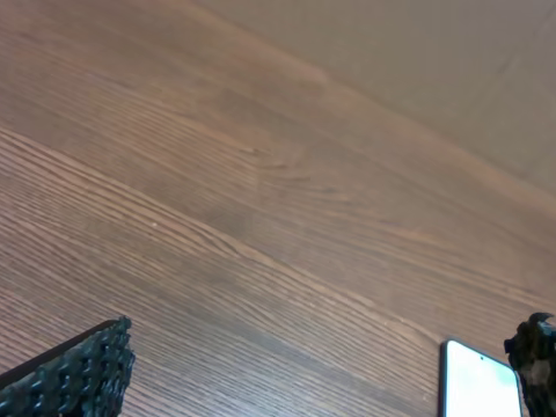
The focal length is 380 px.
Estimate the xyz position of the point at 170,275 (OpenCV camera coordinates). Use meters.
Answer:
(-0.082, 0.051, 0.297)

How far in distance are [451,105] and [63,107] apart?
1.697ft

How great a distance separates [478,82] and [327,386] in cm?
48.8

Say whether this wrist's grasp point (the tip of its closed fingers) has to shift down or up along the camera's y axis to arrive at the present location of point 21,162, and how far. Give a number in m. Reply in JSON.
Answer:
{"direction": "up", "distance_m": 0.071}

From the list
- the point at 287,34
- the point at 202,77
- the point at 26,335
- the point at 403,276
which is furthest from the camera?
the point at 287,34

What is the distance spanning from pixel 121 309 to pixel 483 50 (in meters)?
0.550

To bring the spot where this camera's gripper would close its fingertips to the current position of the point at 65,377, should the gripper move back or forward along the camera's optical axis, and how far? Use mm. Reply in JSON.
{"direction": "back", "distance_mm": 26}

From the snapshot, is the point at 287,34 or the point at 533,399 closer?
the point at 533,399

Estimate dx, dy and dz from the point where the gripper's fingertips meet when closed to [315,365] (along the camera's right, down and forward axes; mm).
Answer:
(21, 86, 190)

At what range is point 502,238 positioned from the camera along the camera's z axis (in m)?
0.467

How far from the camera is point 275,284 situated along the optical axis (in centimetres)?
32.0

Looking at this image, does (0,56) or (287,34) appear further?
(287,34)

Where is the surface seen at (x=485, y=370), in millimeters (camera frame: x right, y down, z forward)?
(186, 145, 320)

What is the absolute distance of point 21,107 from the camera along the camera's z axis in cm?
35.7

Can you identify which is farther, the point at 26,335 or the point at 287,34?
the point at 287,34

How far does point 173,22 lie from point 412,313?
0.492 m

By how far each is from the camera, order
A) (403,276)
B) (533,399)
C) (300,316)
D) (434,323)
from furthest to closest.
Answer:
(403,276) → (434,323) → (300,316) → (533,399)

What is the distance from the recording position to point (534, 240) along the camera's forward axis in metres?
0.487

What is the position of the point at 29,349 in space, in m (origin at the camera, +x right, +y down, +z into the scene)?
(-0.149, 0.085, 0.240)

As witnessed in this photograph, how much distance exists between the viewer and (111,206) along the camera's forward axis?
32.0 cm

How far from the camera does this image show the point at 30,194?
0.305 m

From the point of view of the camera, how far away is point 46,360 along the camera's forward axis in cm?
7.1

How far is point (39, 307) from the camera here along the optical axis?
0.841 ft

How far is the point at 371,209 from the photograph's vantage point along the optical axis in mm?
422

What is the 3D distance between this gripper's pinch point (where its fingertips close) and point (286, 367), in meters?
0.201

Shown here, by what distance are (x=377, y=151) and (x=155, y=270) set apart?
0.331 m

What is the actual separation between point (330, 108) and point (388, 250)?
0.241m
